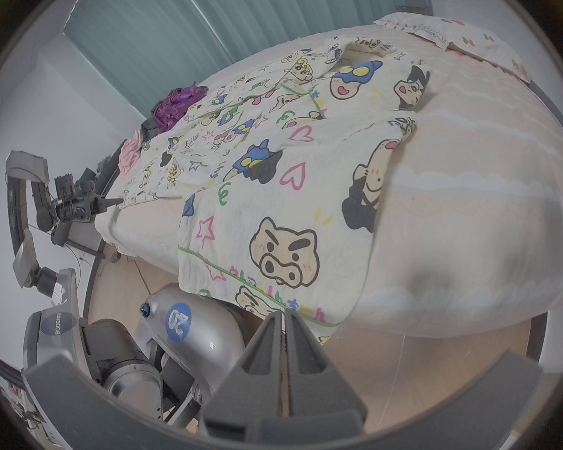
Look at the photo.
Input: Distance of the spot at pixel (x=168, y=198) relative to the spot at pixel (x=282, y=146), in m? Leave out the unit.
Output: 0.172
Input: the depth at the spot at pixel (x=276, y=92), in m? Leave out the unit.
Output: 0.203
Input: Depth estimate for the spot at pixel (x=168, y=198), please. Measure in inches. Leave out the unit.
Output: 7.6
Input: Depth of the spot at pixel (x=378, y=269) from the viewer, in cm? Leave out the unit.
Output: 8.0
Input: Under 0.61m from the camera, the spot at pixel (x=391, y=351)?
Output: Yes.
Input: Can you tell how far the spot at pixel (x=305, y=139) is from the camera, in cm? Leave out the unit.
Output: 11.9
